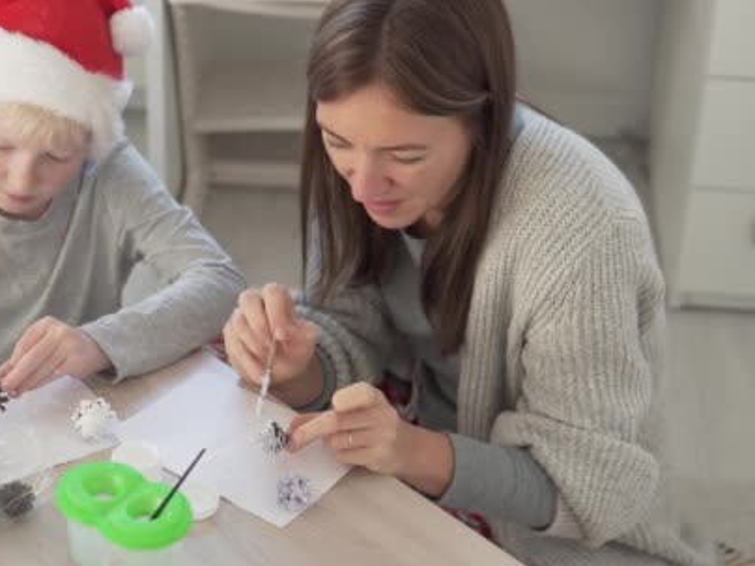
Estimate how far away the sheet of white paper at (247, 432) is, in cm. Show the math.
Edge pixels: (160, 393), (313, 504)
Physical size across the line of sight ≈ 17.0 cm
Size in pixels = sqrt((313 - 160)^2 + (504 - 393)^2) = 189 px
Focal length ≈ 1440 px
Depth = focal length * physical size / size in pixels = 1440 * 17.0 / 189 = 129.5 cm
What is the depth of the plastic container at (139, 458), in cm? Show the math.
Edge pixels: (112, 450), (161, 475)
Physical size across the line of sight ≈ 4.8 cm
Size in pixels = sqrt((161 - 112)^2 + (475 - 450)^2) = 55 px
Depth = focal length * physical size / size in pixels = 1440 * 4.8 / 55 = 125.7 cm
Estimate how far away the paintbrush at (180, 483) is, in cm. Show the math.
Edge pixels: (205, 448), (152, 520)
Physical size across the line of sight ≈ 6.7 cm
Size in pixels = sqrt((205 - 152)^2 + (520 - 448)^2) = 89 px
Depth = focal length * physical size / size in pixels = 1440 * 6.7 / 89 = 108.4 cm
